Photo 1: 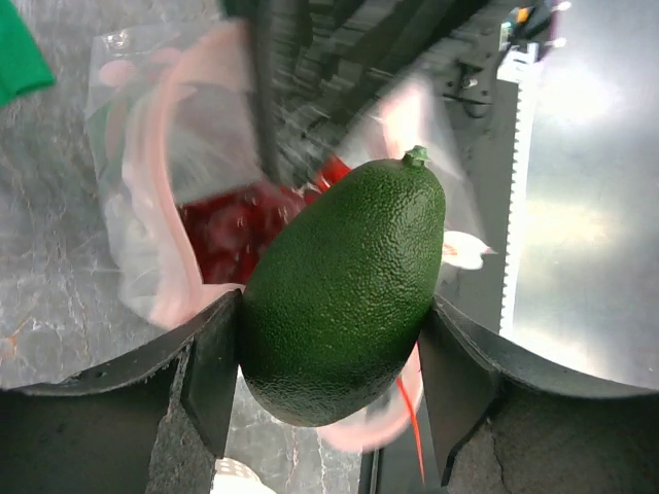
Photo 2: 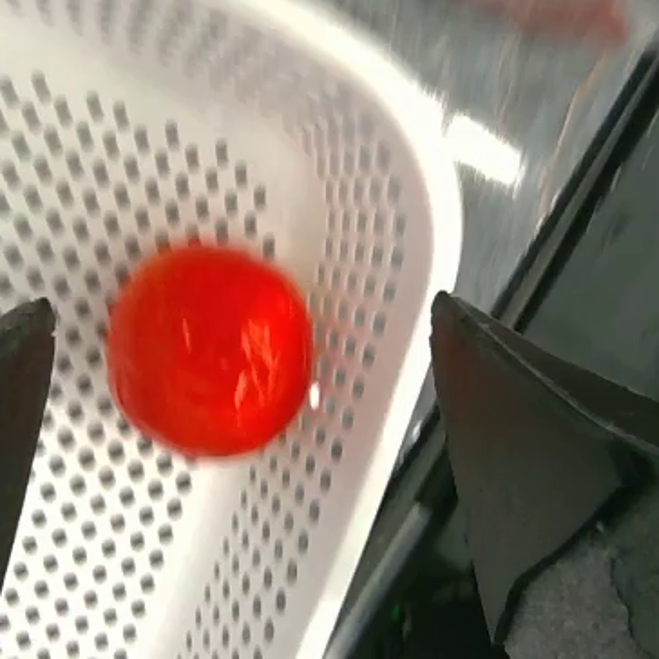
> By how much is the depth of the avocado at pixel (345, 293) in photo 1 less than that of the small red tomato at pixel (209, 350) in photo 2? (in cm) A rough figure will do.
12 centimeters
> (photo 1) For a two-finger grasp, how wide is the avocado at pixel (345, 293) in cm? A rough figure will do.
5 centimeters
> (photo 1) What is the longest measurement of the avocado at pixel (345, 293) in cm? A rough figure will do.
9 centimeters
